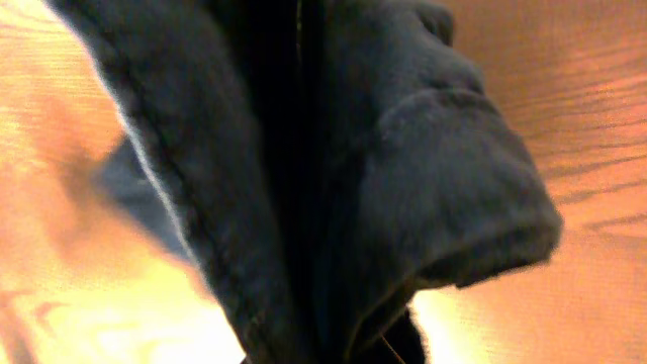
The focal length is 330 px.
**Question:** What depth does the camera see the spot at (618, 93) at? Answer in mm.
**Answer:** Depth: 238 mm.

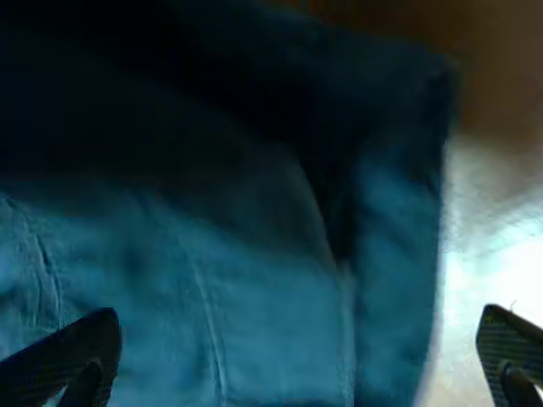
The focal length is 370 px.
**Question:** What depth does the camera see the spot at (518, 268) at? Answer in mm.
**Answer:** Depth: 99 mm.

